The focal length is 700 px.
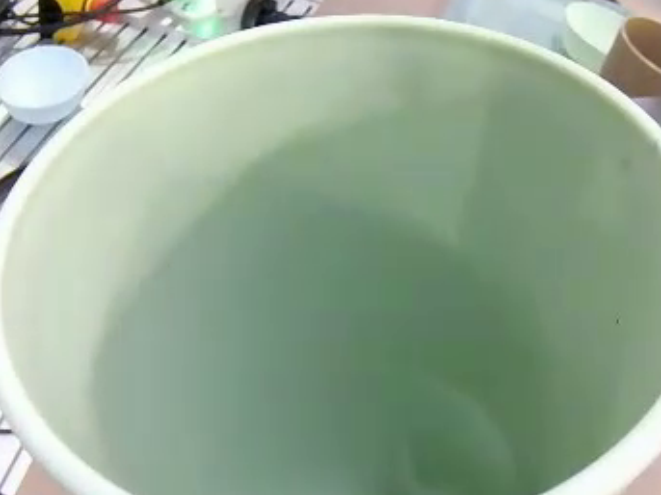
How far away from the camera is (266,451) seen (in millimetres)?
162

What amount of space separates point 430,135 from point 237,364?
63 millimetres

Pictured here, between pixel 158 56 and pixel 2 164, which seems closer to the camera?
pixel 2 164

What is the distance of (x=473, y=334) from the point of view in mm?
145

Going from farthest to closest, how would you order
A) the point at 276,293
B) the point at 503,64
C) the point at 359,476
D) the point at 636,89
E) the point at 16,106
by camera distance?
the point at 16,106 → the point at 636,89 → the point at 359,476 → the point at 276,293 → the point at 503,64

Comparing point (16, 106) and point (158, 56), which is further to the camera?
point (158, 56)

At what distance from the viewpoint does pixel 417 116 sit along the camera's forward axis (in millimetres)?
124

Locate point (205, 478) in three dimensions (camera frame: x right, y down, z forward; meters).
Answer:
(-0.027, 0.050, 0.144)

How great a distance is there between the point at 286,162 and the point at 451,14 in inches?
28.35

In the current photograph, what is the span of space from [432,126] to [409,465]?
9.3 centimetres

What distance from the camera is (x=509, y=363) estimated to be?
0.140 meters

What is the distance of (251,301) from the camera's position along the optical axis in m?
0.142

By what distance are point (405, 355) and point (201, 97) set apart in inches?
2.97

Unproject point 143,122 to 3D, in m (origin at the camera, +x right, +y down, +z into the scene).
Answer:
(-0.031, -0.021, 0.111)

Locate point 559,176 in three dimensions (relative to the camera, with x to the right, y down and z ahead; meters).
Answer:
(0.037, -0.012, 0.110)

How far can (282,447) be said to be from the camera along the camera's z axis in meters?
0.165

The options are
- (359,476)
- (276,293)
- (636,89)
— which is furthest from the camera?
(636,89)

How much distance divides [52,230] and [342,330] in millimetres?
74

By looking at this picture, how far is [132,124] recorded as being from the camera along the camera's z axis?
109mm

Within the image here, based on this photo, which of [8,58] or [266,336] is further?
[8,58]

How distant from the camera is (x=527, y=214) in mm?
121

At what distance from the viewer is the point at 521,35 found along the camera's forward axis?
793mm
